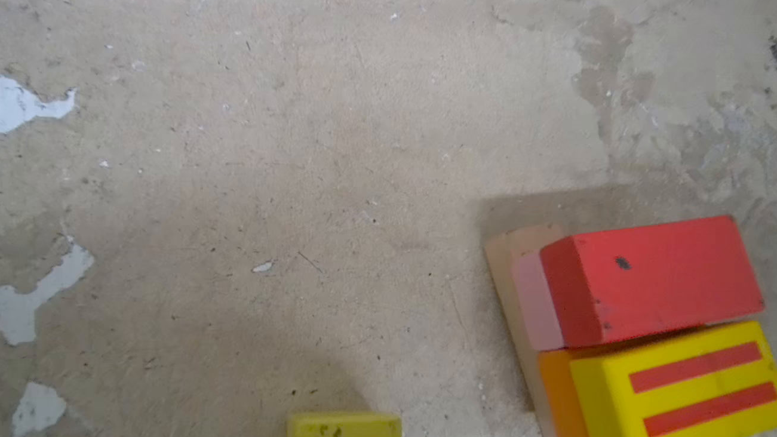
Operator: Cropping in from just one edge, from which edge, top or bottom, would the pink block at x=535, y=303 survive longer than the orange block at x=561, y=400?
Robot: bottom
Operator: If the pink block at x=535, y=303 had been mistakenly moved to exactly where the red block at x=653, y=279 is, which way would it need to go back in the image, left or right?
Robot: left
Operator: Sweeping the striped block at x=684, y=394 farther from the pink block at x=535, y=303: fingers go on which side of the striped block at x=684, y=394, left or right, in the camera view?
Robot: left
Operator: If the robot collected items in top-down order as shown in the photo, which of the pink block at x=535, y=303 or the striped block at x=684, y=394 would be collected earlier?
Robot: the pink block
